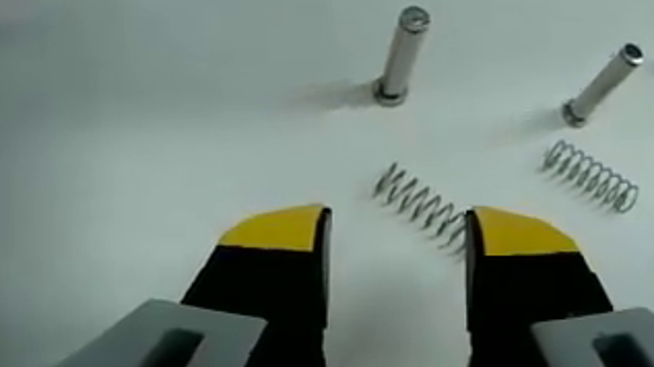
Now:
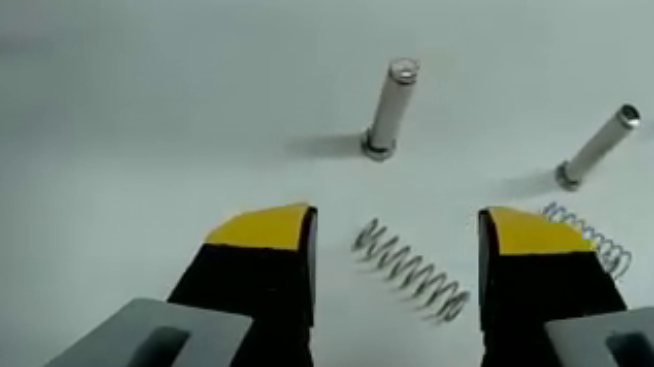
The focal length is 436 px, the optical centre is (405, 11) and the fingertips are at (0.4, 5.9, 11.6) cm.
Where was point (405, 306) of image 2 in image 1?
[430, 245]
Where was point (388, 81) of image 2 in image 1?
[399, 31]
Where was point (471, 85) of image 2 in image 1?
[476, 28]
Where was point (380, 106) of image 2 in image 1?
[391, 55]
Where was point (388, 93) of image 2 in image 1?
[399, 43]
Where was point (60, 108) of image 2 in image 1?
[70, 88]
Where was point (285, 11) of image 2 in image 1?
out of view
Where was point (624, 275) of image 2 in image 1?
[631, 209]
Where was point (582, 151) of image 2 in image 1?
[587, 89]
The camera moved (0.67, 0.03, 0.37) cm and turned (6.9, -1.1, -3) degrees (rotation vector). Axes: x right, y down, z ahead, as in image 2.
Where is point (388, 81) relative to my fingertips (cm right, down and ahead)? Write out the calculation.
In image 1: (399, 31)
Lens distortion: small
Corrected for the turn = (399, 31) rotated by (-6.9, 1.1, 3) degrees = (405, 84)
Shift in x = 405 - 388 = 17 px
Pixels from centre = 405 - 405 = 0 px
Depth = (focal length × move right - pixels from centre × move ahead) / shift = (436 × 0.67 - 0 × 0.37) / 17 = (292.12 - 0) / 17 = 292.12 / 17 = 17.2 cm
Right of the camera = (x - centre x) × depth / focal length = (388 - 405) × 17.2 / 436 = -0.7 cm
Down from the camera = (y - centre y) × depth / focal length = (81 - 11) × 17.2 / 436 = 2.8 cm
From the fingertips = (right, down, depth) - fingertips = (-0.7, 2.8, 17.2) - (0.4, 5.9, 11.6) = (-1.1, -3.1, 5.6) cm
Would closing now pinch that exact spot? no
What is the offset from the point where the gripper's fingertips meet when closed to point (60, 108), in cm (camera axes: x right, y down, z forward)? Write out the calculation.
In image 1: (70, 88)
Lens distortion: too large to triangulate
Estimated depth ≈ 16.7 cm
Right of the camera ≈ -17.5 cm
Down from the camera ≈ 4.9 cm
From the fingertips = (right, down, depth) - fingertips = (-17.5, 4.9, 16.7) - (0.4, 5.9, 11.6) = (-17.9, -1.0, 5.1) cm
Would closing now pinch that exact spot? no
